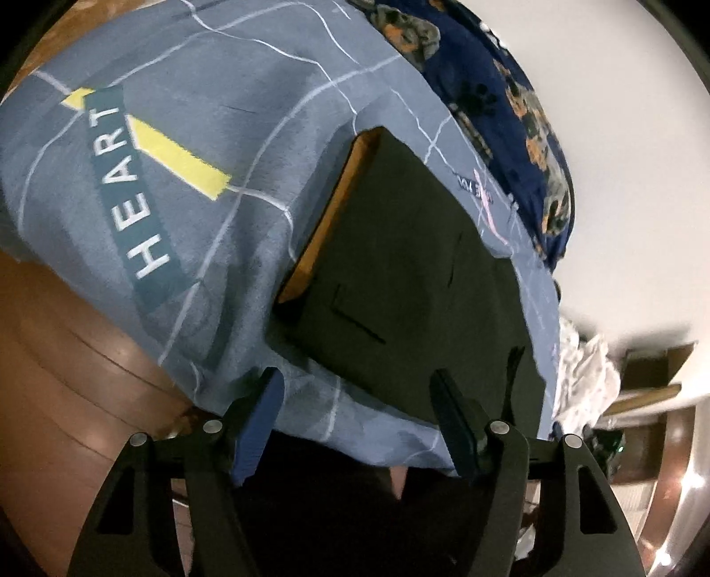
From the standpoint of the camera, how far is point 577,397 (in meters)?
0.872

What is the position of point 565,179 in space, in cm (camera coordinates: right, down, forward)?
(50.5, -29.2, 46.4)

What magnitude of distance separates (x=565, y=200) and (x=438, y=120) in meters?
0.391

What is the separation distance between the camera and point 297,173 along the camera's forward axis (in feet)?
0.429

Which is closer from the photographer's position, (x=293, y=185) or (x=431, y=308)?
(x=293, y=185)

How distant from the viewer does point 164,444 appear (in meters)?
0.062

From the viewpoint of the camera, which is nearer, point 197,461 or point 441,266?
point 197,461

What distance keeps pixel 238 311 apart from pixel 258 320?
0.43 inches

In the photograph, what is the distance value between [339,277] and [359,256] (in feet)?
0.064

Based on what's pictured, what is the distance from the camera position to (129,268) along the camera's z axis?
0.089m

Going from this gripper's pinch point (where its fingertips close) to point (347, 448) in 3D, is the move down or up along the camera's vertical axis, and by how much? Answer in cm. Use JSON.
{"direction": "down", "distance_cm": 5.8}

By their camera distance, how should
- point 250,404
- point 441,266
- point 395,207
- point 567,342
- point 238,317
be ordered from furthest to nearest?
1. point 567,342
2. point 441,266
3. point 395,207
4. point 238,317
5. point 250,404

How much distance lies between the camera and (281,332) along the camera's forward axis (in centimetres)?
13.3

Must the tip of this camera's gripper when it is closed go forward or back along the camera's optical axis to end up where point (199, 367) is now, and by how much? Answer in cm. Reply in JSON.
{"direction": "back", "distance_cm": 2.3}

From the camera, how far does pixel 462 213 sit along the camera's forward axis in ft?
0.732

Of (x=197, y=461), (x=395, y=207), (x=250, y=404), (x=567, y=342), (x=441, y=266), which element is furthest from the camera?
(x=567, y=342)

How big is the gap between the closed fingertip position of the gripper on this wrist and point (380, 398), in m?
0.038

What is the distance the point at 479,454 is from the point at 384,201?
0.150 m

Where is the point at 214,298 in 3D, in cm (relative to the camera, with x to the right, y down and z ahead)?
(-6.5, -0.1, 11.4)

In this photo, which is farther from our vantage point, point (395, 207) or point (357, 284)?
point (395, 207)

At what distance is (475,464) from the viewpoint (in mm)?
63

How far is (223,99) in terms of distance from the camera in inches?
4.65

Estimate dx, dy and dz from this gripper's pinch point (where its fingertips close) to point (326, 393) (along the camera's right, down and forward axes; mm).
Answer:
(-16, 17, 16)

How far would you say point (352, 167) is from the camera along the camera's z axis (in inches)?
6.75

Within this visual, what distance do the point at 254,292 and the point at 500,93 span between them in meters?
0.492

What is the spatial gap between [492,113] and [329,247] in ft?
1.397

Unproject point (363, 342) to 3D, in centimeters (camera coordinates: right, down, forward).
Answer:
(0.4, 2.3, 14.9)
